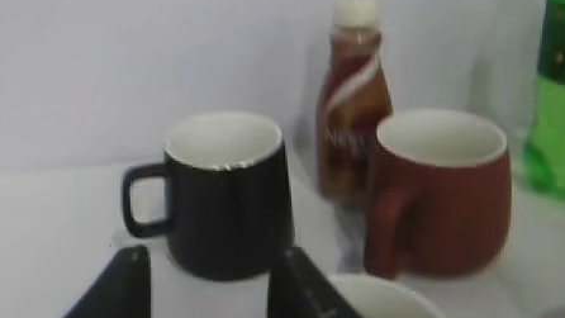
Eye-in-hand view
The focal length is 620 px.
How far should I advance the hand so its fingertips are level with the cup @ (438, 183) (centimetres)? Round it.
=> Still 23 cm.
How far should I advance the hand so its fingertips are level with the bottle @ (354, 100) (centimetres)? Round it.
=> Still 32 cm.
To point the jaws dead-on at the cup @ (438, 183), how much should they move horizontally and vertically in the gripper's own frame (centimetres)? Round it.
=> The gripper should go 14 cm right and 9 cm down.
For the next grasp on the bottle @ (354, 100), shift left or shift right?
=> Right, no doubt.
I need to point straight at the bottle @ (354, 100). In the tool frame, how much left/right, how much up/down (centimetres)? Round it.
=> Go 11 cm right and 7 cm down.
